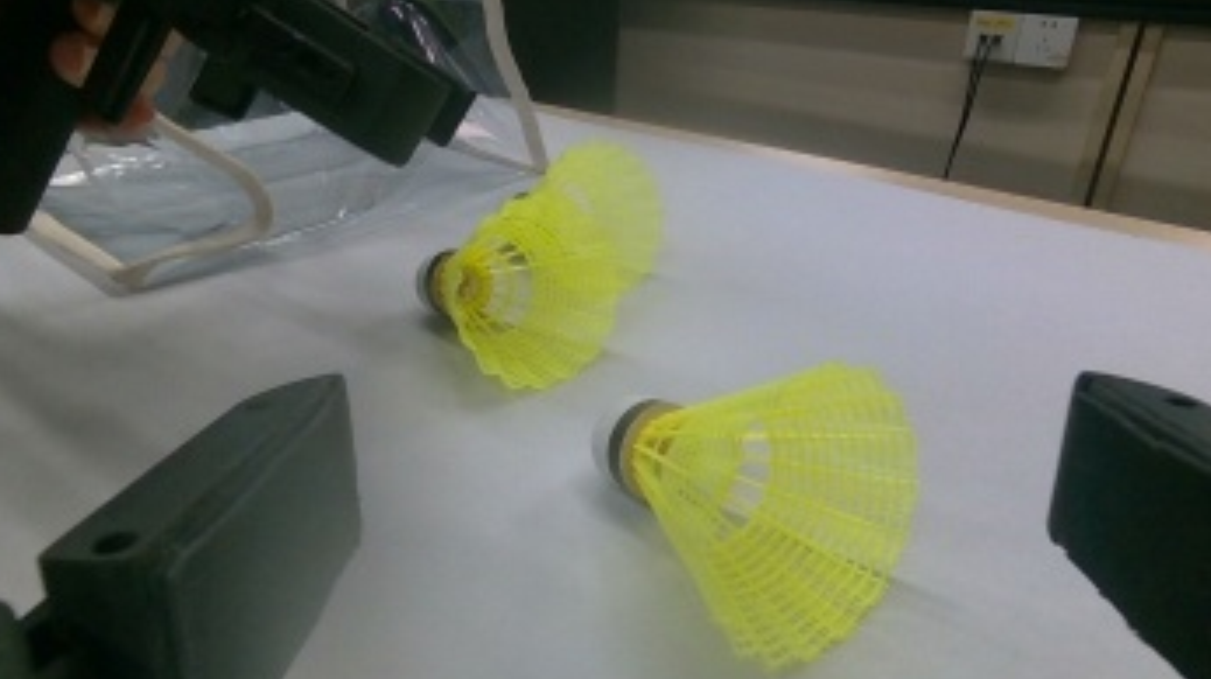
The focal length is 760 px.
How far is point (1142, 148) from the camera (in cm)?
129.1
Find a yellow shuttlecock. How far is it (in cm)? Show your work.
Pixel: (768, 470)
Opposite edges: (724, 396), (874, 603)
Size in pixels = √((874 − 724)² + (603 − 396)²) = 256 px
Physical size ≈ 6.1 cm
Depth = focal length × physical size ÷ size in pixels = 760 × 6.1 ÷ 256 = 18.1 cm
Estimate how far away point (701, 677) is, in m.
0.162
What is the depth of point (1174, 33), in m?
1.205
